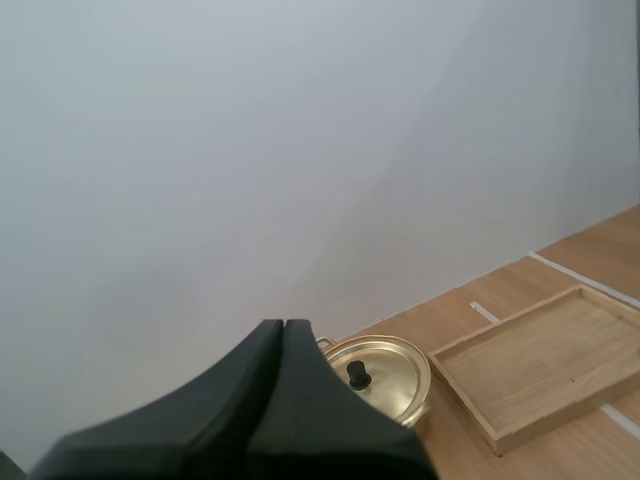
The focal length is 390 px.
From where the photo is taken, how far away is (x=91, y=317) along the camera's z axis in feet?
1.894

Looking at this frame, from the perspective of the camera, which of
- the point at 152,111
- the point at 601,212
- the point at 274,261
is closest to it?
the point at 152,111

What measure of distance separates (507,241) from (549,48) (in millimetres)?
325

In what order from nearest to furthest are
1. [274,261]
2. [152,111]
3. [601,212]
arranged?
1. [152,111]
2. [274,261]
3. [601,212]

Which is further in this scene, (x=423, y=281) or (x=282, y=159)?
(x=423, y=281)

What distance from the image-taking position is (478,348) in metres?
0.551

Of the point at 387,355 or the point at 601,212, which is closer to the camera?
the point at 387,355

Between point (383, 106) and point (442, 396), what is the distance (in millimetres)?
415

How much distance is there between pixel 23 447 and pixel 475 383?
698 mm

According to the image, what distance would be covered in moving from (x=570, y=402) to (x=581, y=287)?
0.719 feet

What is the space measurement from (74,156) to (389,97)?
1.441 ft

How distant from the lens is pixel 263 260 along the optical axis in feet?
2.011

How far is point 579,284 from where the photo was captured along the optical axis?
1.901 ft

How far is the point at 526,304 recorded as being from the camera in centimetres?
61.2

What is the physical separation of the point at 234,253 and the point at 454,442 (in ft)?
1.273

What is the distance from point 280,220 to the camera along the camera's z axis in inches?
23.58

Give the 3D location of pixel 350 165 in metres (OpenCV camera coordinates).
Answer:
(0.039, -0.105, 0.597)

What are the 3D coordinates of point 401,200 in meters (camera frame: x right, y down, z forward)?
(0.125, -0.055, 0.636)

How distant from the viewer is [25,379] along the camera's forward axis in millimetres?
583

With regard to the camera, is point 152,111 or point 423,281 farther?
point 423,281

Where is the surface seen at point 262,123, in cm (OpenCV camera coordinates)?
(-8.7, -15.5, 54.5)

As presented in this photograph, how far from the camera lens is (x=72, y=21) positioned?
0.459m

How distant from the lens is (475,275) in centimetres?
71.9
